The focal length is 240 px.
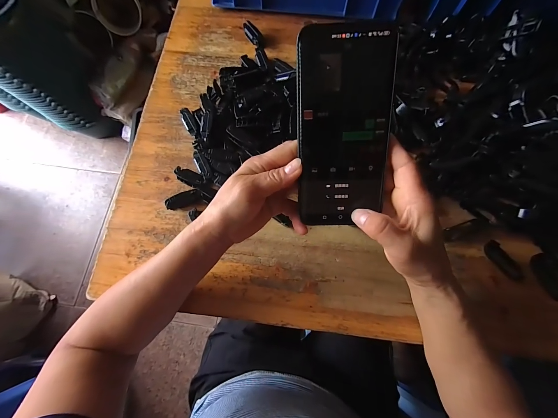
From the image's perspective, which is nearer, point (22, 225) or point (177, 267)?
point (177, 267)

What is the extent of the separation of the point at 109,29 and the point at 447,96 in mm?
1297

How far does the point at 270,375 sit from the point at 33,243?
1342 mm

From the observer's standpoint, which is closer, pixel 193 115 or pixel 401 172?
pixel 401 172

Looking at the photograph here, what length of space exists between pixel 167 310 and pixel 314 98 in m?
0.270

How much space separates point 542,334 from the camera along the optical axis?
0.954 feet

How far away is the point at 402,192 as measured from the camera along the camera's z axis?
215 millimetres

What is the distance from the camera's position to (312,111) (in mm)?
203

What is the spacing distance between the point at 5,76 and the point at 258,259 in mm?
1162

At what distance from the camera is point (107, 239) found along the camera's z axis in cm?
32.9

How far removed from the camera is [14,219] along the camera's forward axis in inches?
45.57

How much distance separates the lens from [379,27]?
0.596 feet

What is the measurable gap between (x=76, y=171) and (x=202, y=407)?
4.377 ft

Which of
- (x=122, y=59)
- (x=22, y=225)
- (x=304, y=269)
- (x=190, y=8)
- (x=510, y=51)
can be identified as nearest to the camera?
(x=304, y=269)

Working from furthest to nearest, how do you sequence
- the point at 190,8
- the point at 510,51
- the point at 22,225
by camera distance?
the point at 22,225 → the point at 190,8 → the point at 510,51

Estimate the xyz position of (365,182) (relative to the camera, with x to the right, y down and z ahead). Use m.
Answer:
(0.079, -0.024, 0.221)

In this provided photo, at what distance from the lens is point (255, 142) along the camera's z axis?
0.334 meters

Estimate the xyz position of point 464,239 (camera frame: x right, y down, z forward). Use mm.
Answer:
(244, 40, 318)

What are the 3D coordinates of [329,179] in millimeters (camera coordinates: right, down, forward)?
(46, -27, 221)

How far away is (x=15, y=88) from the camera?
0.877 metres

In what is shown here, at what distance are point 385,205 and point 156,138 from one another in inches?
13.23

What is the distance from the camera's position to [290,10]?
1.410 feet
